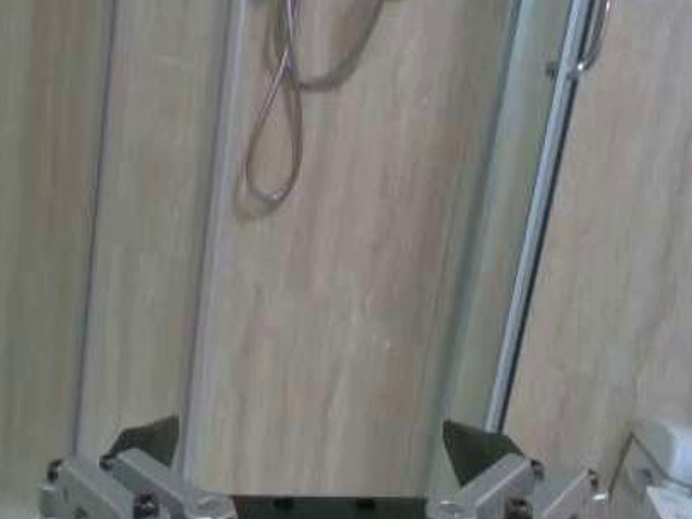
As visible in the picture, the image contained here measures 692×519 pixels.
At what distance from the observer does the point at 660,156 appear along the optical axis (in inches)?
48.55

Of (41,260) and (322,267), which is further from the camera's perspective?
(322,267)

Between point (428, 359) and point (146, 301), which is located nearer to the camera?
point (146, 301)

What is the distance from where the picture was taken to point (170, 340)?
49.7cm

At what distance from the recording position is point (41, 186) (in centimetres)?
98.7

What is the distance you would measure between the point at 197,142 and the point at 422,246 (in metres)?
0.842

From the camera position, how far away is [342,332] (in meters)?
1.266

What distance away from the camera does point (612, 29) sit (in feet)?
3.795

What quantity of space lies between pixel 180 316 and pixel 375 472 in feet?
2.973

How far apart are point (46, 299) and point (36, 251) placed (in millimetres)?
101

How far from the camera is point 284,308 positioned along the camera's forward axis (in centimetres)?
125.9

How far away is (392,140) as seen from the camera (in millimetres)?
1216

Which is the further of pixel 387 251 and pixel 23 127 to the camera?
pixel 387 251

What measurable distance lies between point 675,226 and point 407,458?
0.681 meters

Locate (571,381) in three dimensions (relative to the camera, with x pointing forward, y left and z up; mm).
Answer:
(1294, -494, -201)

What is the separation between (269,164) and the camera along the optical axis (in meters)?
1.218

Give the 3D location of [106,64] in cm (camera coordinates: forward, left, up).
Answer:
(40.4, 18.2, 11.2)

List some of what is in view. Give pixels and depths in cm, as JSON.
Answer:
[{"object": "shower hose", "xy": [286, 58], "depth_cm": 118.7}]
